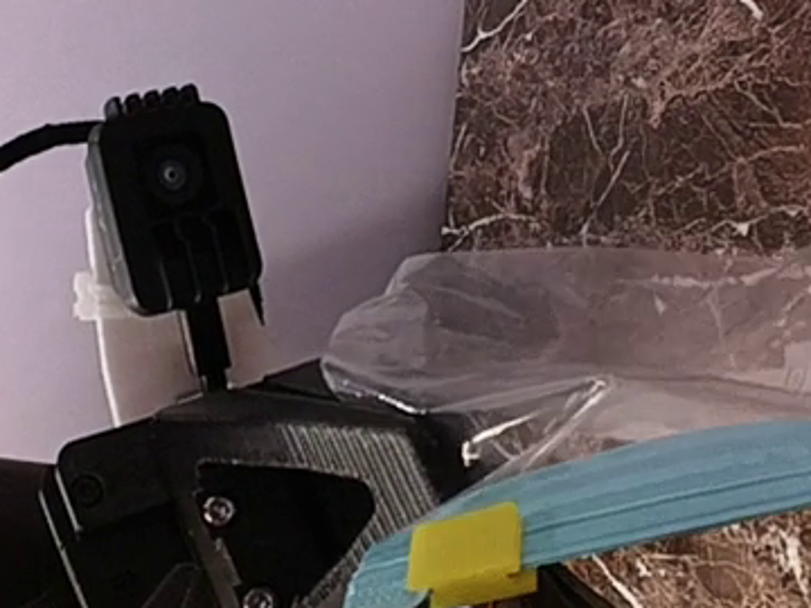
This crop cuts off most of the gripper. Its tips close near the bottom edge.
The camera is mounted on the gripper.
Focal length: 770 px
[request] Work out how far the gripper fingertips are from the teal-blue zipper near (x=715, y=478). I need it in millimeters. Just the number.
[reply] 49
